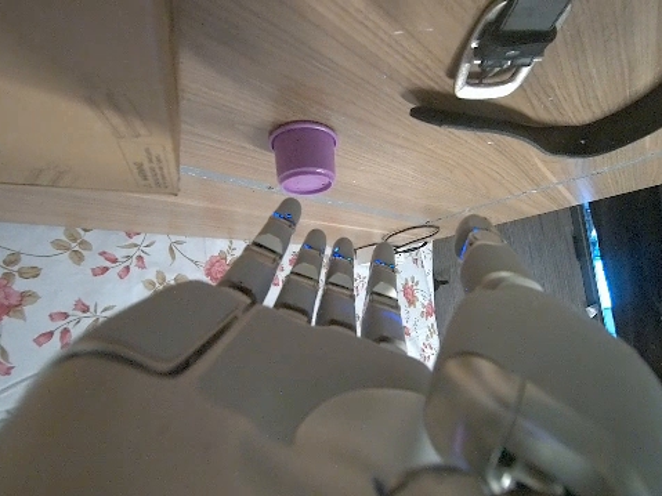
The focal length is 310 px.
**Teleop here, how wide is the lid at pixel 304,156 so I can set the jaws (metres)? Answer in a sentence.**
The estimated width of the lid at pixel 304,156 is 0.054 m.

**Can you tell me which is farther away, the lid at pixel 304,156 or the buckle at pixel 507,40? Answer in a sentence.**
Out of the lid at pixel 304,156 and the buckle at pixel 507,40, the one further from the camera is the lid.

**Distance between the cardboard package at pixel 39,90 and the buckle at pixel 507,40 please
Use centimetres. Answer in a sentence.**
The 3D distance between the cardboard package at pixel 39,90 and the buckle at pixel 507,40 comes to 23.4 cm.

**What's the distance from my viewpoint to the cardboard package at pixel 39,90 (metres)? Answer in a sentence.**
Seen from the camera, the cardboard package at pixel 39,90 lies at a depth of 0.108 m.

